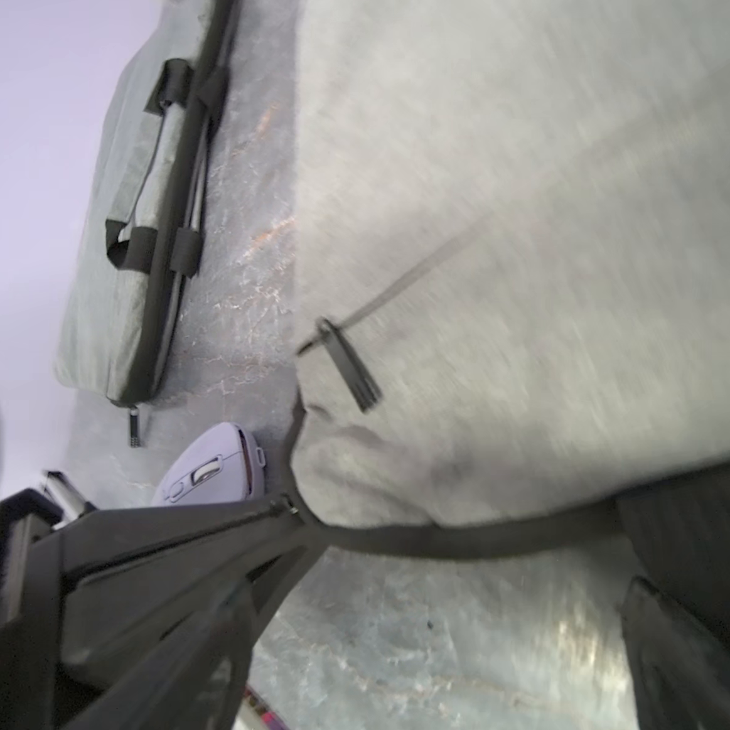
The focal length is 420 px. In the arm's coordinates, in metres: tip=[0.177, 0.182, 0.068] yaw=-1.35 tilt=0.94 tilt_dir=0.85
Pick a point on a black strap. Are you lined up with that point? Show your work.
Black strap: at (189, 240)
Spot straight below the gripper: (542, 572)
Offset right in the picture ≈ -0.296 m
Offset up in the picture ≈ 0.212 m
Picture right, in the arm's axes = (cos(yaw), sin(yaw)) = (cos(-1.35), sin(-1.35)) = (0.219, -0.976)
Picture up, in the arm's axes = (-sin(yaw), cos(yaw)) = (0.976, 0.219)
Move = offset right × picture right + offset up × picture up = -0.296 × (0.219, -0.976) + 0.212 × (0.976, 0.219) = (0.142, 0.335) m
New position = tip + move = (0.177, 0.182) + (0.142, 0.335) = (0.319, 0.517) m
Length of the move = √(0.142² + 0.335²) = 0.364 m
Lined up (within 0.02 m)? 0.364 ≥ 0.02, so no
